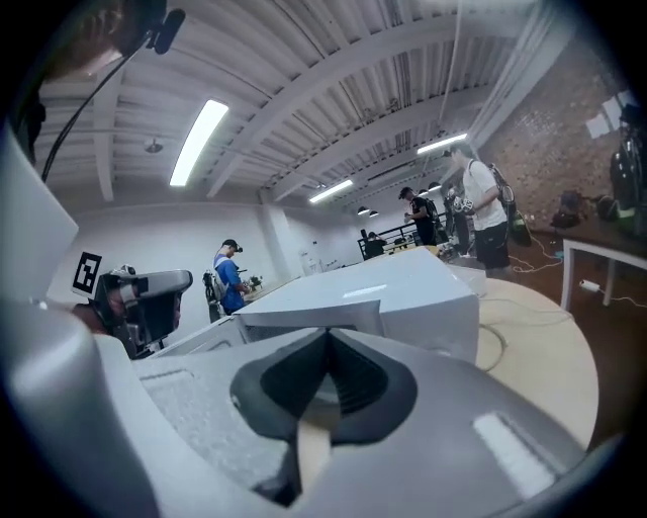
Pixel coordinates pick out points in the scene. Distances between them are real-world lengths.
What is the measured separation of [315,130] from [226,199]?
6.554 feet

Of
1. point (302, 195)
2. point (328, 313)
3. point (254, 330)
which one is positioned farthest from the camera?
point (302, 195)

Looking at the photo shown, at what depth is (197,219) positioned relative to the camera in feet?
6.666

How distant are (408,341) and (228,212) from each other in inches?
126.84

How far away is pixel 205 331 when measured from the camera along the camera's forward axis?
22.8 cm

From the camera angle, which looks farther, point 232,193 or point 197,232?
point 232,193

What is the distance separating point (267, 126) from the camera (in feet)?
4.407

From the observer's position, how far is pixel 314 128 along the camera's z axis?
76.56 inches

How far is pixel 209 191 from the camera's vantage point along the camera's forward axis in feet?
6.689

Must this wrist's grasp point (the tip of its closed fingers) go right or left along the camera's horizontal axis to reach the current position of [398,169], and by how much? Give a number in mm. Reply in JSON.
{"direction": "right", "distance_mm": 1970}

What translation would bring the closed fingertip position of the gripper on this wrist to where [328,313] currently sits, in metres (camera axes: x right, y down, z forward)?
(0.007, 0.025, 0.087)

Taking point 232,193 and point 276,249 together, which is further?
point 276,249

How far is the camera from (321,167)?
2650 millimetres

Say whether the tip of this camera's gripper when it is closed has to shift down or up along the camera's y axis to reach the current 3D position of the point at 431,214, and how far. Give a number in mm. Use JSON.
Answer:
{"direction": "up", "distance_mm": 663}

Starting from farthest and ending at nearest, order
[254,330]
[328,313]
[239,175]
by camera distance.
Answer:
1. [239,175]
2. [254,330]
3. [328,313]

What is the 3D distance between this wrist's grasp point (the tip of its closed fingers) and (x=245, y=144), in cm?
219.8

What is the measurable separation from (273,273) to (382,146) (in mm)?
3735

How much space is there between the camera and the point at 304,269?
3881 mm

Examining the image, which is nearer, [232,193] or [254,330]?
[254,330]

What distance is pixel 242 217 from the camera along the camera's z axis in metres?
2.789

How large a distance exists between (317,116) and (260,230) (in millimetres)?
2393

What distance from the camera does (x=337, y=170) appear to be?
354.5 cm

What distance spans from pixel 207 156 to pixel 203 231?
117.7 centimetres

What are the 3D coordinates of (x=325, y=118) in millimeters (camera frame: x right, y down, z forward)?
(-39, -1965, 1784)

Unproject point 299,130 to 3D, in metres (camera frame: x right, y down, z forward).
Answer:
(-0.414, -1.844, 1.877)

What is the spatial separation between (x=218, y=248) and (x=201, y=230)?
1.377 ft

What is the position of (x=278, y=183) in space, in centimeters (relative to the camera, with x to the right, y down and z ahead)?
(-110.6, -159.3, 316.7)
